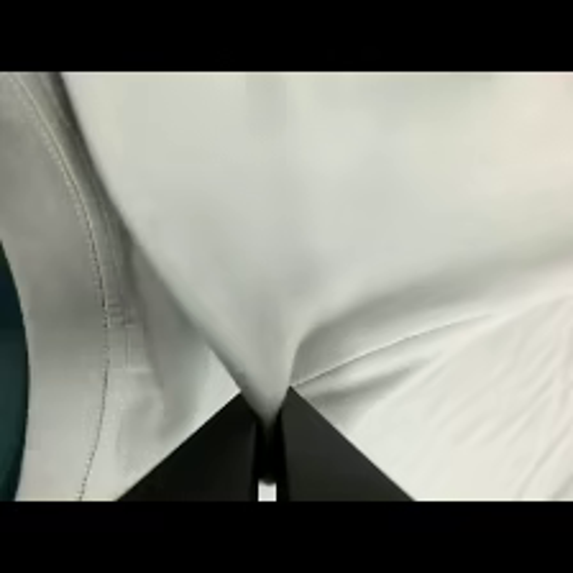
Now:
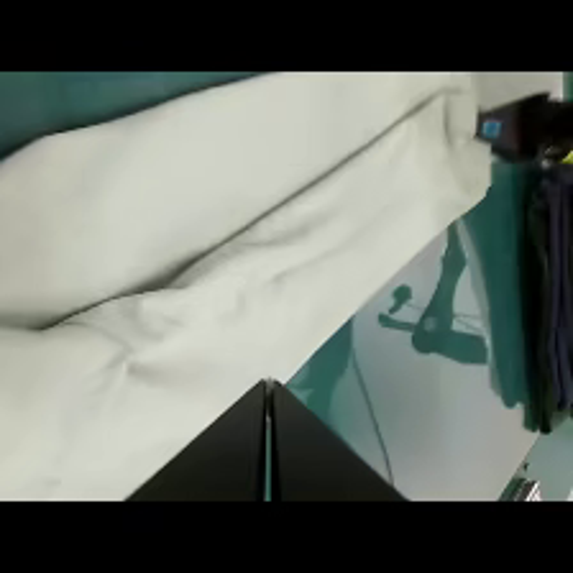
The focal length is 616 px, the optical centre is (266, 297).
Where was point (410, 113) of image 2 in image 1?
out of view
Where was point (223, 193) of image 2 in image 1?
out of view
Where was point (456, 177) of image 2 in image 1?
out of view
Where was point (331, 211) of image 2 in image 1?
out of view
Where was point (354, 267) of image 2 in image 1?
out of view
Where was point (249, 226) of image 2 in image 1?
out of view
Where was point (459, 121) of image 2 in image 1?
out of view
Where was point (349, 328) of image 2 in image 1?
out of view
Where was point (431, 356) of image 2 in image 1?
out of view
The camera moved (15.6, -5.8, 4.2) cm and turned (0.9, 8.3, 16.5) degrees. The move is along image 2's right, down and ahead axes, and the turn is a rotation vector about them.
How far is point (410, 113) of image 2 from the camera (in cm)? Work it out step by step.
Match in image 1: out of view, so can't triangulate
Depth by eye ~ 53.9 cm
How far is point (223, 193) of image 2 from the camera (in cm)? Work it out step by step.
Match in image 1: out of view, so can't triangulate
Depth by eye ~ 36.9 cm
